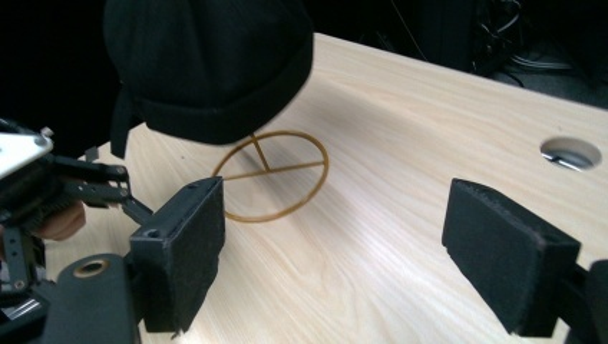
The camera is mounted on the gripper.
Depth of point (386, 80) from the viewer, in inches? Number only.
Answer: 19.3
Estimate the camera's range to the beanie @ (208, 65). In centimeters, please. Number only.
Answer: 21.1
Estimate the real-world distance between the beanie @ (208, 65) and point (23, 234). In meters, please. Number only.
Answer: 0.196
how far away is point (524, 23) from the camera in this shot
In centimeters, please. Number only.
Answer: 142.1
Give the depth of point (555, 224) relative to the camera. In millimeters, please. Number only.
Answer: 270
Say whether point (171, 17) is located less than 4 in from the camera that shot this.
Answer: no
